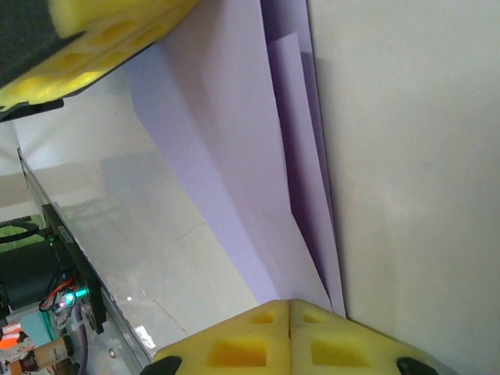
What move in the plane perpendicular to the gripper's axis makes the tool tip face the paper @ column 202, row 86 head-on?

Left by 2.6 cm, then up by 5.4 cm.

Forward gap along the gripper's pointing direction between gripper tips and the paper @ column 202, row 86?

Approx. 3.6 cm.

